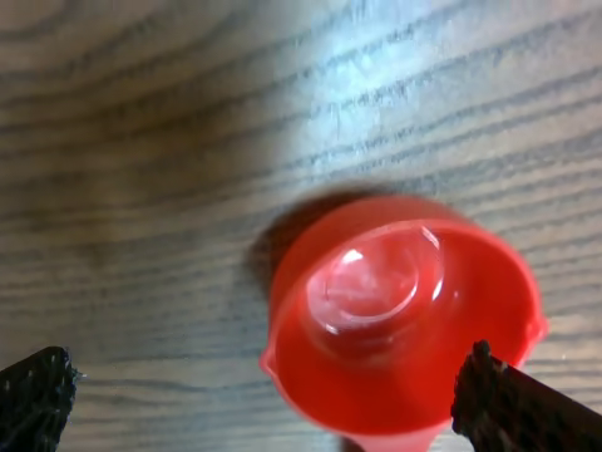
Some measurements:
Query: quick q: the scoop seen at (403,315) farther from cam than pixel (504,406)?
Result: Yes.
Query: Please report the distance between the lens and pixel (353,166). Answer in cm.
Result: Around 11.5 cm.
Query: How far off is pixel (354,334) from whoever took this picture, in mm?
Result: Around 126 mm.
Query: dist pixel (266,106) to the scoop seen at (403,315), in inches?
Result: Around 2.9 in.
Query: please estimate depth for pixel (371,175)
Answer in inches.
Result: Around 4.6 in.
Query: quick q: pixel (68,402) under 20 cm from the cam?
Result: Yes.
